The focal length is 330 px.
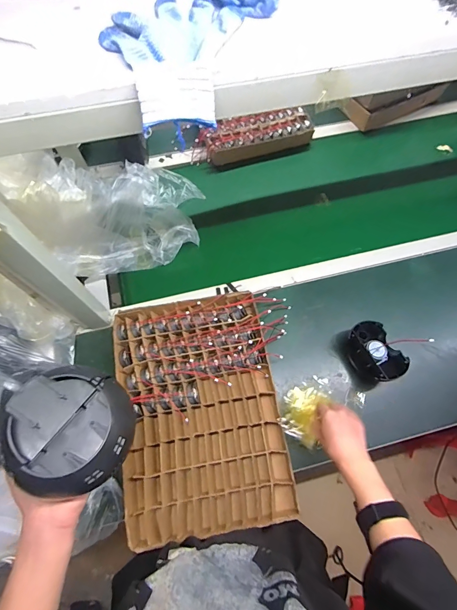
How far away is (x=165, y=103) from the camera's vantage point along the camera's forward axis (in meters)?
0.337

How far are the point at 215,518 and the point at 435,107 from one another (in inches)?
51.41

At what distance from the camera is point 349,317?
31.10 inches

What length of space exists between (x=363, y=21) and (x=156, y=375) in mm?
643

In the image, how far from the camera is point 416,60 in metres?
0.381

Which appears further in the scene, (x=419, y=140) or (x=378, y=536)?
(x=419, y=140)

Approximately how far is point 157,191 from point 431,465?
1.348 meters

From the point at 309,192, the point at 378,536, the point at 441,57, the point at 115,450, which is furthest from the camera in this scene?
the point at 309,192

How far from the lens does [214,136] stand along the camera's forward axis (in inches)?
35.97

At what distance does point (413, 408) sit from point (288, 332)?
1.061 ft

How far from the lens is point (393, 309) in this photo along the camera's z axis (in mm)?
813

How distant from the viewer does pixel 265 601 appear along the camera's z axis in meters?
0.316

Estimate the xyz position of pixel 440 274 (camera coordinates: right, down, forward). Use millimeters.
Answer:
(538, -77, 824)

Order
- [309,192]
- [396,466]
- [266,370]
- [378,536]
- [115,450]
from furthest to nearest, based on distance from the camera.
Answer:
[396,466] > [309,192] > [266,370] > [378,536] > [115,450]

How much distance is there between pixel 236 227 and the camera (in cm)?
93.1

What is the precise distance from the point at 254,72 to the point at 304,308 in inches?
21.02

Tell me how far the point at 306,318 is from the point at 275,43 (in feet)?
1.812

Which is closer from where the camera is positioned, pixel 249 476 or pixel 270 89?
pixel 270 89

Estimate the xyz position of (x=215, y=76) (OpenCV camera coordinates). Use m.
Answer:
(-0.013, -0.234, 0.340)

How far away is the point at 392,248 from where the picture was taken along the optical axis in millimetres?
860

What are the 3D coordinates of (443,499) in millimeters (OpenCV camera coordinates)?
(763, 690, 1137)

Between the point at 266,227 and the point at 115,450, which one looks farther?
the point at 266,227

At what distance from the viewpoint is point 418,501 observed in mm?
1267
